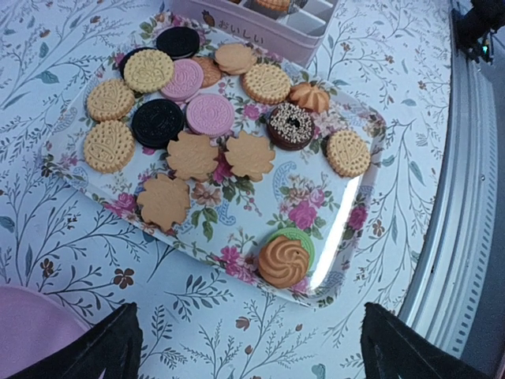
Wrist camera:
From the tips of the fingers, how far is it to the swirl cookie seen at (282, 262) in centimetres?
10.6 centimetres
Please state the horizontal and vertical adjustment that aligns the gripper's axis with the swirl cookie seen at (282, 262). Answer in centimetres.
right: 2.4 centimetres and down: 4.9 centimetres
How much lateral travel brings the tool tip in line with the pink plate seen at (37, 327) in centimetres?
left: 18.6 centimetres
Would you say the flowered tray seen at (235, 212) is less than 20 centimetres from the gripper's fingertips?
yep
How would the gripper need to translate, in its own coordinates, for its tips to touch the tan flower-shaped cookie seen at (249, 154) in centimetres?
left: 0.1 centimetres, up: 1.5 centimetres and forward: 15.0 centimetres
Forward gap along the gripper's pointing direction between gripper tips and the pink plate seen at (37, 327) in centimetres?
2.9 centimetres
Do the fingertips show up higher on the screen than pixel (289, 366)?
yep
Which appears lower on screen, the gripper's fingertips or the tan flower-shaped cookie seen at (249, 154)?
the gripper's fingertips
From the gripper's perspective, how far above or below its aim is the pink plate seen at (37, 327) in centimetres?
down: 9.3 centimetres
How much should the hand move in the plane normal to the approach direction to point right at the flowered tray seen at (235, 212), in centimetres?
left: 1.3 centimetres and down: 2.9 centimetres
